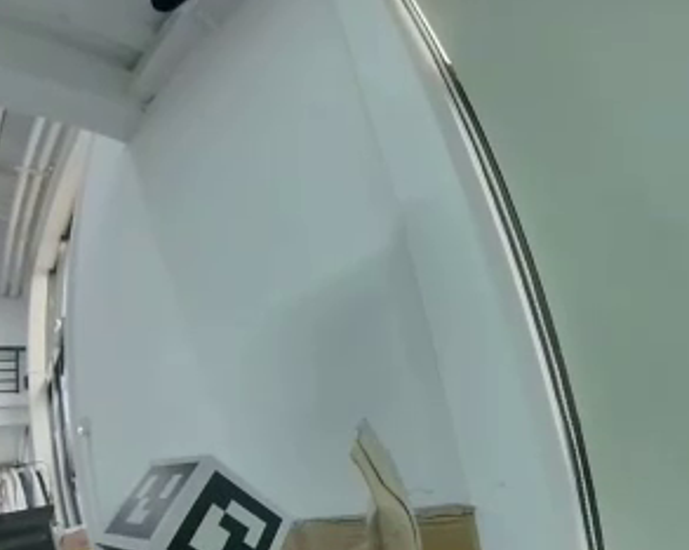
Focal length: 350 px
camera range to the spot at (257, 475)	0.65 m.
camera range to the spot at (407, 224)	0.52 m.
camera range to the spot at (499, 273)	0.44 m.
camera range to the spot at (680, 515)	0.28 m.
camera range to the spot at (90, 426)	1.64 m.
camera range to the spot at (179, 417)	0.91 m.
